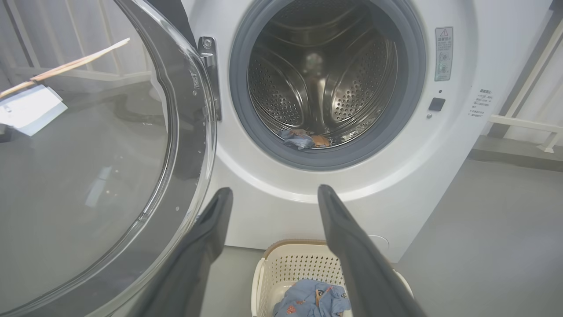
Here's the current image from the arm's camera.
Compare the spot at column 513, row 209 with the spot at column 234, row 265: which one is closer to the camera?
the spot at column 234, row 265

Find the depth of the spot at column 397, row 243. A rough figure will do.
~21 inches

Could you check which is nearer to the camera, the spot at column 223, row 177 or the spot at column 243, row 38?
the spot at column 243, row 38

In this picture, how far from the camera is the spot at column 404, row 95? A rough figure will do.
~14 inches

